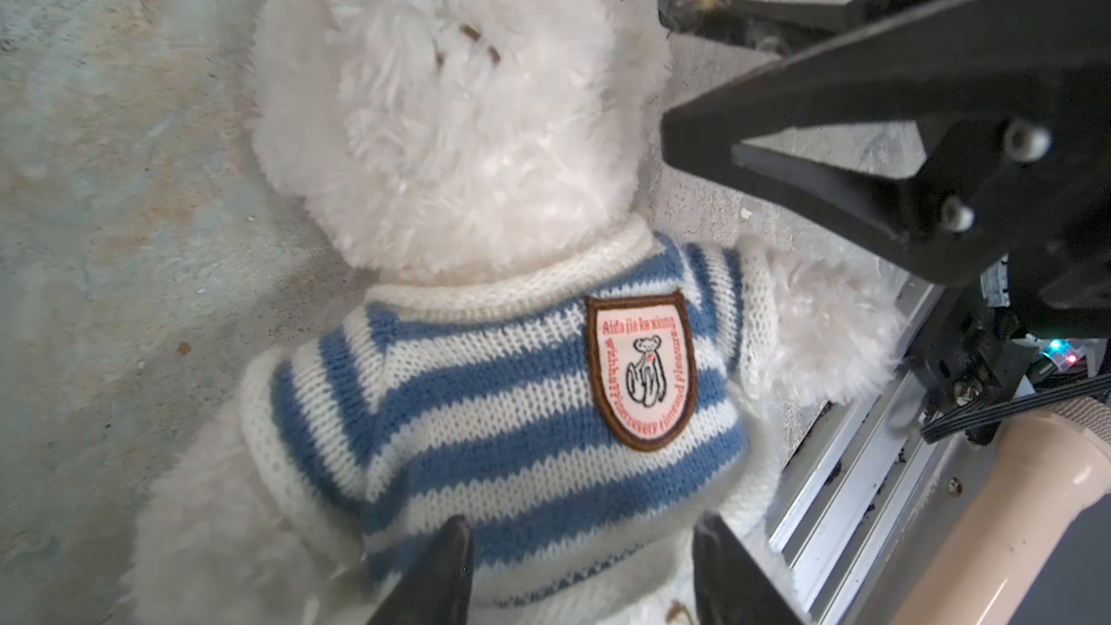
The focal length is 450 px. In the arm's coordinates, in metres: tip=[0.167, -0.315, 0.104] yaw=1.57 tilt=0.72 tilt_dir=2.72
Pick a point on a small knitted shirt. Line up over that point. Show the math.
Small knitted shirt: pixel (438, 413)
Going straight down, the gripper lands at: (560, 523)
Gap right in the picture ~ -0.027 m
Gap up in the picture ~ 0.023 m
Picture right, in the arm's axes = (cos(yaw), sin(yaw)) = (cos(1.57), sin(1.57)) = (0.001, 1.000)
Picture up, in the arm's axes = (-sin(yaw), cos(yaw)) = (-1.000, 0.001)
Move = gap right * picture right + gap up * picture up = -0.027 * (0.001, 1.000) + 0.023 * (-1.000, 0.001) = (-0.023, -0.027) m
New position = tip + move = (0.167, -0.315) + (-0.023, -0.027) = (0.144, -0.342) m
Distance to move = sqrt((-0.023)**2 + (-0.027)**2) = 0.035 m
Lined up before moving (within 0.02 m)? 0.035 >= 0.02, so no
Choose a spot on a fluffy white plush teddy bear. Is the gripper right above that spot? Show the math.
Fluffy white plush teddy bear: pixel (543, 387)
Going straight down, the gripper lands at: (560, 523)
Gap right in the picture ~ -0.004 m
Gap up in the picture ~ 0.028 m
Picture right, in the arm's axes = (cos(yaw), sin(yaw)) = (cos(1.57), sin(1.57)) = (0.001, 1.000)
Picture up, in the arm's axes = (-sin(yaw), cos(yaw)) = (-1.000, 0.001)
Move = gap right * picture right + gap up * picture up = -0.004 * (0.001, 1.000) + 0.028 * (-1.000, 0.001) = (-0.028, -0.004) m
New position = tip + move = (0.167, -0.315) + (-0.028, -0.004) = (0.139, -0.319) m
Distance to move = sqrt((-0.028)**2 + (-0.004)**2) = 0.028 m
Lined up (within 0.02 m)? 0.028 >= 0.02, so no
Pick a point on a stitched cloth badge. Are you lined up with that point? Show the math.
Stitched cloth badge: pixel (637, 330)
Going straight down, the gripper lands at: (560, 523)
Gap right in the picture ~ 0.020 m
Gap up in the picture ~ 0.041 m
Picture right, in the arm's axes = (cos(yaw), sin(yaw)) = (cos(1.57), sin(1.57)) = (0.001, 1.000)
Picture up, in the arm's axes = (-sin(yaw), cos(yaw)) = (-1.000, 0.001)
Move = gap right * picture right + gap up * picture up = 0.020 * (0.001, 1.000) + 0.041 * (-1.000, 0.001) = (-0.041, 0.020) m
New position = tip + move = (0.167, -0.315) + (-0.041, 0.020) = (0.126, -0.295) m
Distance to move = sqrt((-0.041)**2 + 0.020**2) = 0.046 m
Lined up (within 0.02 m)? 0.046 >= 0.02, so no
